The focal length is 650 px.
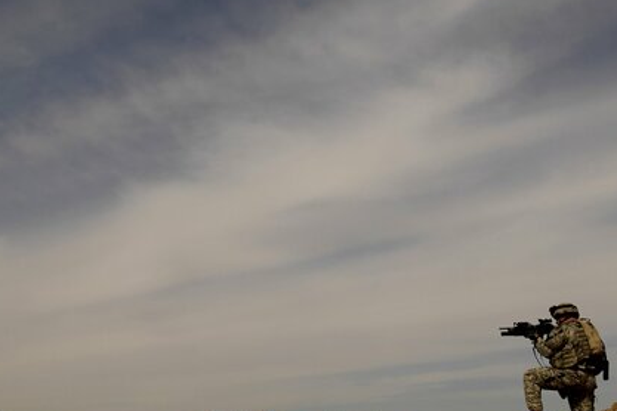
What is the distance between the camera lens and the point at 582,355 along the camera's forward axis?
1220 centimetres

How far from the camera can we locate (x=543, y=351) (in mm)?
12738

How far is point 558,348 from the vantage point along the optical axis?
41.1ft

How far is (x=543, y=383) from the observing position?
12.2 m

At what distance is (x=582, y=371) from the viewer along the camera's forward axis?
1216cm
